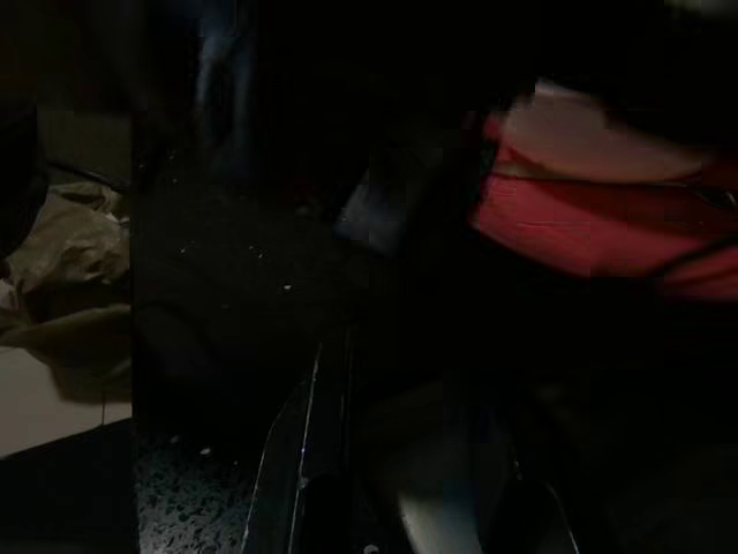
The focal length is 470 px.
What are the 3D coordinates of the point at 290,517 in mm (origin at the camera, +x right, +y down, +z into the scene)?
(-11, 35, 62)

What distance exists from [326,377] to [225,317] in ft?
0.466

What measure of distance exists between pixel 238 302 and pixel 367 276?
0.063 m

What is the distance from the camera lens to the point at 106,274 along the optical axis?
0.790 metres

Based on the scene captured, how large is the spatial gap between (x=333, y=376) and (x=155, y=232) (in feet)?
0.644

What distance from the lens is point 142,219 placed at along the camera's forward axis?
0.252 metres

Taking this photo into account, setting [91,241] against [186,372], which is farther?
[91,241]

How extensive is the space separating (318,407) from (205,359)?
140 mm

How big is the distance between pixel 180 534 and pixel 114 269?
28.92 inches

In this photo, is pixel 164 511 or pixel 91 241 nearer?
pixel 164 511

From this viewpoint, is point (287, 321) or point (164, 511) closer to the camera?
point (164, 511)

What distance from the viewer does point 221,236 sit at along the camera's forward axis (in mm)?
247

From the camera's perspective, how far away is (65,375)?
91.1 cm

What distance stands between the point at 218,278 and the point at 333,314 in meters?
0.061

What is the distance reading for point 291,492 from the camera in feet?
0.212

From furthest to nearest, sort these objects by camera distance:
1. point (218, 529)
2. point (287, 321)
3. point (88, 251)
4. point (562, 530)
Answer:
point (88, 251), point (287, 321), point (218, 529), point (562, 530)

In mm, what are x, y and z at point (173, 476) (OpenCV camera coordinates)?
(-72, 79, 170)

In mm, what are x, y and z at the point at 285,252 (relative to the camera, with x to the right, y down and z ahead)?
(-43, -6, 241)

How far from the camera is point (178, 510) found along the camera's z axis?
16.6 centimetres

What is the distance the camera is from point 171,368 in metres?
0.199

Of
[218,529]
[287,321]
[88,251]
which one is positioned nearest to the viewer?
[218,529]

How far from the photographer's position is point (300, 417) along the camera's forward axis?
0.077 metres

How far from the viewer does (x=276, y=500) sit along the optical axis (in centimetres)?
6.5
